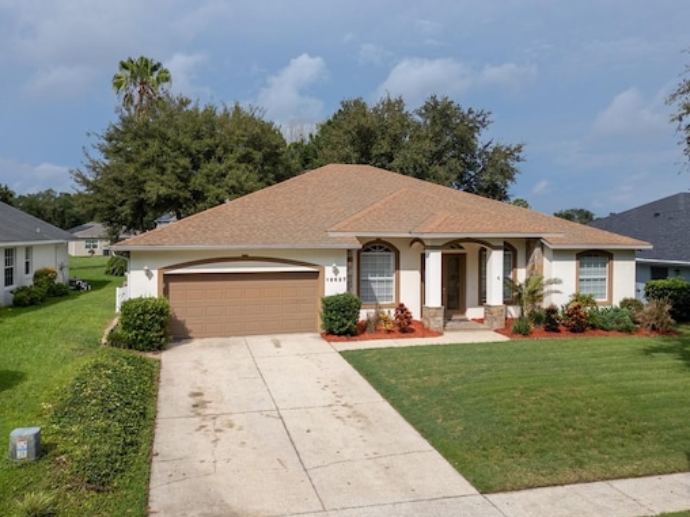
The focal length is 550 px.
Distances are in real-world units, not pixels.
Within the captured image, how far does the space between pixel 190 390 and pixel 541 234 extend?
12218 millimetres

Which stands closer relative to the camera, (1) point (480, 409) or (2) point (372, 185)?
(1) point (480, 409)

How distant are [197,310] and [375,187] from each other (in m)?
9.00

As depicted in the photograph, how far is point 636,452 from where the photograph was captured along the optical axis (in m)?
8.14

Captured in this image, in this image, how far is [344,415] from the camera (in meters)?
9.86

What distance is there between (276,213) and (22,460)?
40.3ft

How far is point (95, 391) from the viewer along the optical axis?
9.96 m

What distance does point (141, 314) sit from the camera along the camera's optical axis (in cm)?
1450

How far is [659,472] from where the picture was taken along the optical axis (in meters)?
7.54

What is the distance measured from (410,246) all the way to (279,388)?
8191mm

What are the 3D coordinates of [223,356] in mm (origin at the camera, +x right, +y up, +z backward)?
(-3057, -2455, -14106)

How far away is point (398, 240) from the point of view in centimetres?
1806

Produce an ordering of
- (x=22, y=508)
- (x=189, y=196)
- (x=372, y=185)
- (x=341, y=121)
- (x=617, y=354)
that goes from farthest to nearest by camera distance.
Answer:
(x=341, y=121) → (x=189, y=196) → (x=372, y=185) → (x=617, y=354) → (x=22, y=508)

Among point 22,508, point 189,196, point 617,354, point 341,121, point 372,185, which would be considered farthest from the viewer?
point 341,121

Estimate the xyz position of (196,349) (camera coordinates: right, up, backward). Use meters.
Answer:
(-3.95, -2.41, -14.89)

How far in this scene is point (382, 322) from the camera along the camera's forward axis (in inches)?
665

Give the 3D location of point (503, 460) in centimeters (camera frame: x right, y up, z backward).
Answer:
(226, -288, -788)

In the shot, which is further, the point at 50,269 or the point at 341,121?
the point at 341,121

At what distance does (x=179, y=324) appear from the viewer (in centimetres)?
1628

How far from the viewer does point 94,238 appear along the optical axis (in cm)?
6806

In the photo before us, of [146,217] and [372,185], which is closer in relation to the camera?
[372,185]

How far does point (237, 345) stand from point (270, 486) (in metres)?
8.46

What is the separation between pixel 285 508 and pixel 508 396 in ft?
17.7
